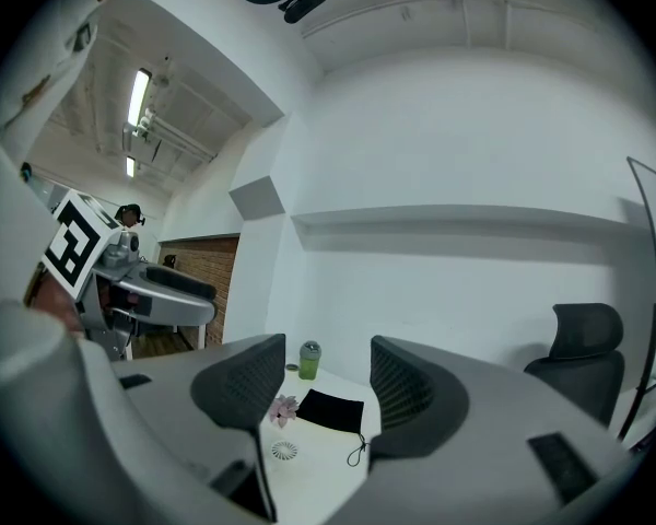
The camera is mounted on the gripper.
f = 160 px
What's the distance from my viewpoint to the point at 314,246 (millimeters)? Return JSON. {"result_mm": 893}
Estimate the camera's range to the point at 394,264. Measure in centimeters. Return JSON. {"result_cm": 67}
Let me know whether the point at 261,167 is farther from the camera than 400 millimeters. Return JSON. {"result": true}
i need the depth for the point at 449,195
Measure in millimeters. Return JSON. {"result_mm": 461}
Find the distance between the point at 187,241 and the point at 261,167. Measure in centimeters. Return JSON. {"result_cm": 236}
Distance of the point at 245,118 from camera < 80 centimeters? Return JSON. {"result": false}
